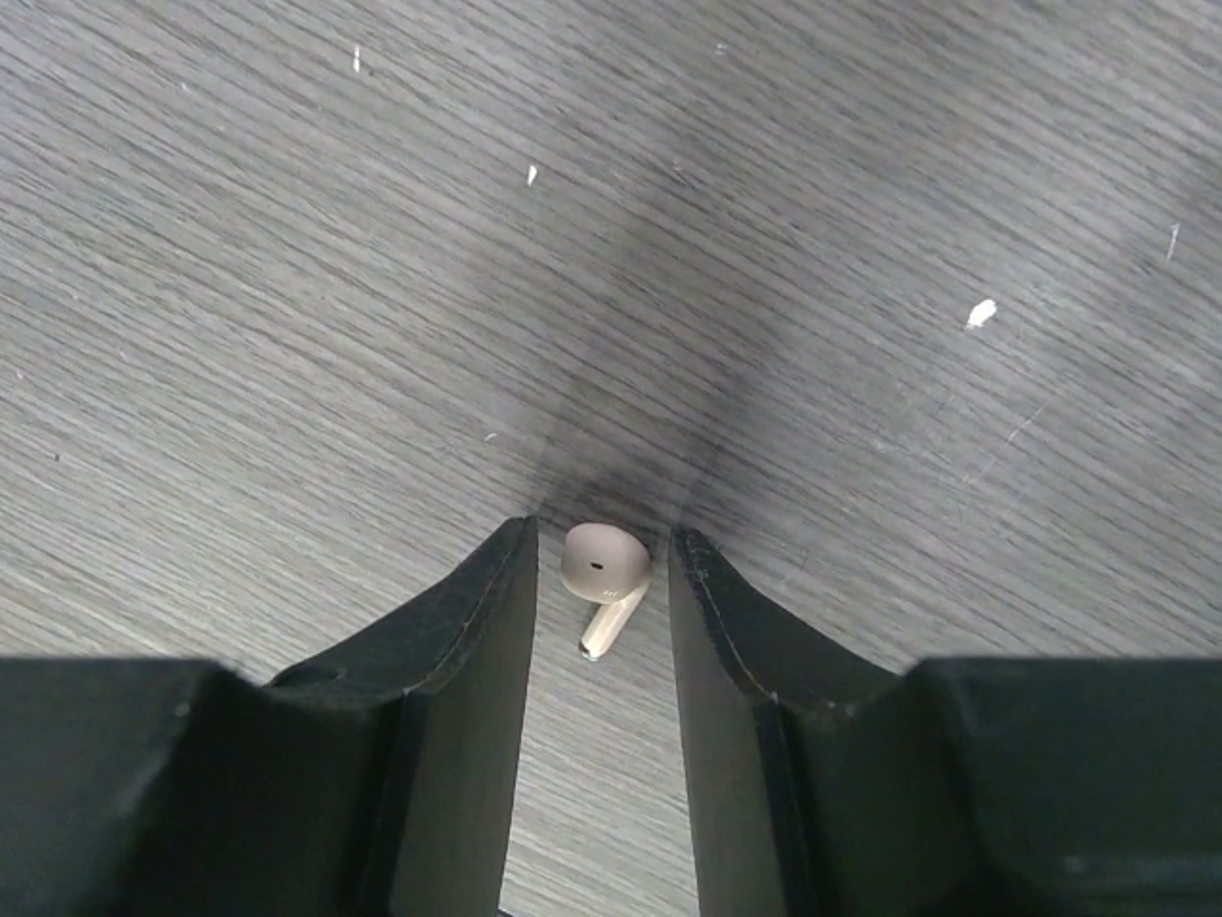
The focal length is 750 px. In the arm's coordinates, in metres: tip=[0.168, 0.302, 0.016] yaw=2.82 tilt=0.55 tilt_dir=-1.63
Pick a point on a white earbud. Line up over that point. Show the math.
White earbud: at (604, 562)
Spot straight below the gripper: (599, 547)
Error right in the picture ≈ 0.001 m
Error up in the picture ≈ -0.002 m
Picture right, in the arm's axes = (cos(yaw), sin(yaw)) = (cos(2.82), sin(2.82)) = (-0.949, 0.316)
Picture up, in the arm's axes = (-sin(yaw), cos(yaw)) = (-0.316, -0.949)
Move = error right × picture right + error up × picture up = 0.001 × (-0.949, 0.316) + (-0.002) × (-0.316, -0.949) = (0.000, 0.002) m
Goal = tip + move = (0.168, 0.302) + (0.000, 0.002) = (0.168, 0.304) m
Length of the move = √(0.000² + 0.002²) = 0.002 m
Lined up to begin with (within 0.02 m)? 0.002 < 0.02, so yes
